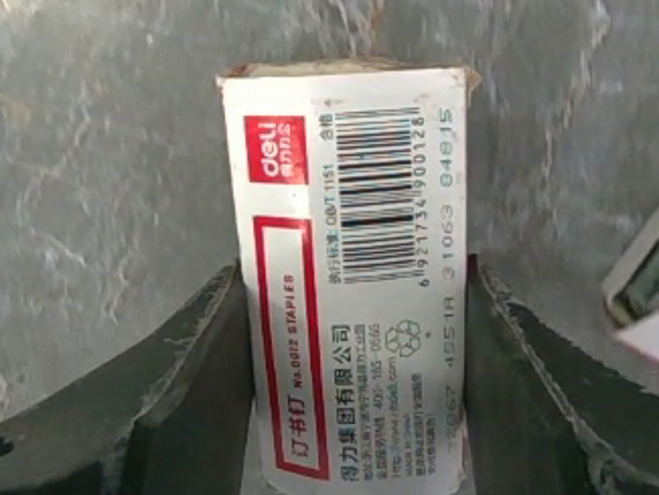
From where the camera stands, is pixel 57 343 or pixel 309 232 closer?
pixel 309 232

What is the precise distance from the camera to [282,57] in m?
0.144

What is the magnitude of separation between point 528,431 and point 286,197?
0.182 ft

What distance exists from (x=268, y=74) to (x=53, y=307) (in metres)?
0.062

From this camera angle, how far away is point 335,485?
14.4 centimetres

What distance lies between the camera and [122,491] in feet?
0.215

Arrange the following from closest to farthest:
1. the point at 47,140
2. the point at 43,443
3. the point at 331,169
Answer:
the point at 43,443
the point at 331,169
the point at 47,140

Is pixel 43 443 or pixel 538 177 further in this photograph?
pixel 538 177

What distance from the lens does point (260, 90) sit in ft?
0.402

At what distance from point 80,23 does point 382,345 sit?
0.230 feet

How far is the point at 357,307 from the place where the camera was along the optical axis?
0.131 metres

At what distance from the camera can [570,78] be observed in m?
0.148

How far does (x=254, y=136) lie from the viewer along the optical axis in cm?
12.5

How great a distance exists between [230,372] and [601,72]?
83 millimetres

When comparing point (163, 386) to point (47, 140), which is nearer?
point (163, 386)

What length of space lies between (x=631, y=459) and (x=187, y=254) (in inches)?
4.02

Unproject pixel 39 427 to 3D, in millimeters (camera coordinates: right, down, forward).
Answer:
(-26, 16, 83)

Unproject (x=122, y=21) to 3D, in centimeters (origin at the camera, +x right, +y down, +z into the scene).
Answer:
(-3.3, -3.6, 14.0)

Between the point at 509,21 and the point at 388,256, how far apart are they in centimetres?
4.7

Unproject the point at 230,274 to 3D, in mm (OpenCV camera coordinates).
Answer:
(-15, 4, 137)

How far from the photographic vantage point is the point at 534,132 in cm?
15.2

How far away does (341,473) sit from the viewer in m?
0.142

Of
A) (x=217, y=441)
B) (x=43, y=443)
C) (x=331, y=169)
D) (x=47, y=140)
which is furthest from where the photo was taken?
(x=47, y=140)
